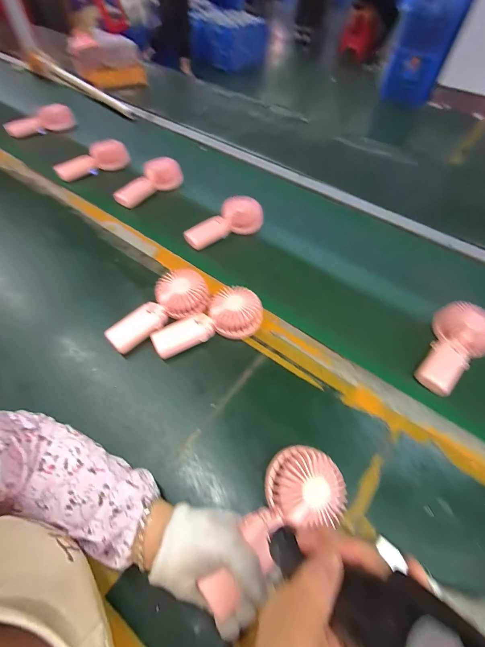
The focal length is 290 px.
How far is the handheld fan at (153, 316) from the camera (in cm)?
49.5
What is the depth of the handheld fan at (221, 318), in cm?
48.5
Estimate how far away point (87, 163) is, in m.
0.76
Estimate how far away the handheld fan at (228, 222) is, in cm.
64.2
